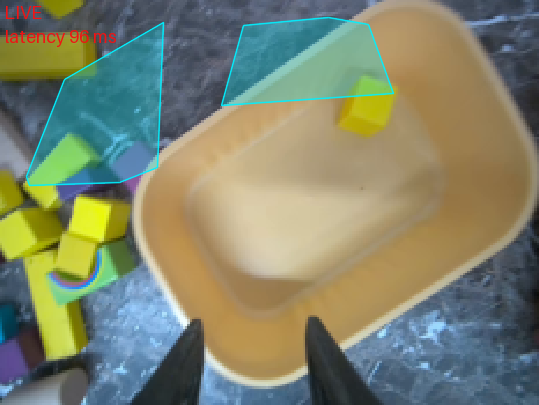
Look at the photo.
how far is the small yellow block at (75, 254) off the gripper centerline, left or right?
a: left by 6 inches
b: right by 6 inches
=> a: left by 6 inches
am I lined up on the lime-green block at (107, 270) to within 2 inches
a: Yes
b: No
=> b: No
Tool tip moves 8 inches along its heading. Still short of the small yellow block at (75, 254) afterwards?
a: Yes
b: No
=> b: No
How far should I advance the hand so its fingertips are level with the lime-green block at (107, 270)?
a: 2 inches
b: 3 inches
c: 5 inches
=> b: 3 inches
